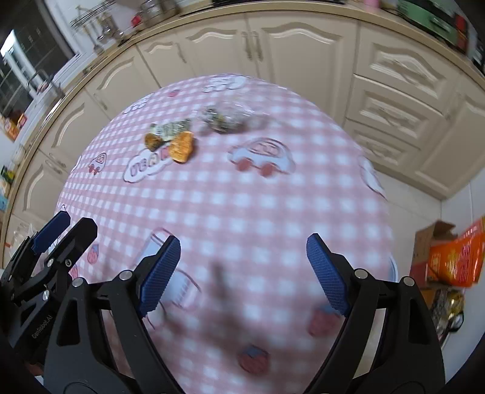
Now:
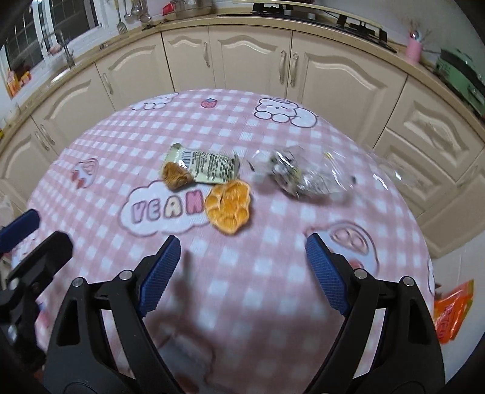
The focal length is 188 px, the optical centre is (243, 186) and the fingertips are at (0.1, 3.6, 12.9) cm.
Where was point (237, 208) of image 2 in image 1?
[186, 147]
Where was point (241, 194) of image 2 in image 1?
[189, 139]
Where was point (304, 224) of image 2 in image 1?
[228, 146]
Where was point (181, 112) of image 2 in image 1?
[155, 105]
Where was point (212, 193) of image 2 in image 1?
[172, 143]
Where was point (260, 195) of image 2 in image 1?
[202, 137]
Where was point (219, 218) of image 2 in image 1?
[177, 155]
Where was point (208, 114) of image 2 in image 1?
[173, 100]
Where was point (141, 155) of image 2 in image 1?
[133, 139]
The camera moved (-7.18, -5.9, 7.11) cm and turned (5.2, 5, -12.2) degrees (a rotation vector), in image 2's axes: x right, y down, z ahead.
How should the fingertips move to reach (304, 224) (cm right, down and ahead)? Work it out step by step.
In image 1: (228, 146)
Lens distortion: small
Corrected for the turn = (228, 146) rotated by (-5.2, -5, 12.2) degrees = (219, 159)
Parallax in x = 219 − 304 = -85 px
Pixels from centre = 219 − 243 = -24 px
Depth = (focal length × move right − pixels from centre × move ahead) ÷ parallax = (188 × (-7.18) − (-24) × 7.11) ÷ (-85) = (-1349.84 − (-170.64)) ÷ (-85) = -1179.2 ÷ (-85) = 13.9 cm
Right of the camera ≈ 4.7 cm
Down from the camera ≈ 2.9 cm
Offset = (right, down, depth) − fingertips = (4.7, 2.9, 13.9) − (0.1, 3.6, 12.9) = (4.6, -0.7, 1.0) cm
Between the fingers? maybe
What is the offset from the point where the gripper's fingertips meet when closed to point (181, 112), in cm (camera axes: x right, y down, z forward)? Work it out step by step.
In image 1: (155, 105)
Lens distortion: too large to triangulate
Estimated depth ≈ 22.4 cm
Right of the camera ≈ -8.2 cm
Down from the camera ≈ -9.8 cm
Offset = (right, down, depth) − fingertips = (-8.2, -9.8, 22.4) − (0.1, 3.6, 12.9) = (-8.3, -13.4, 9.5) cm
Between the fingers? no
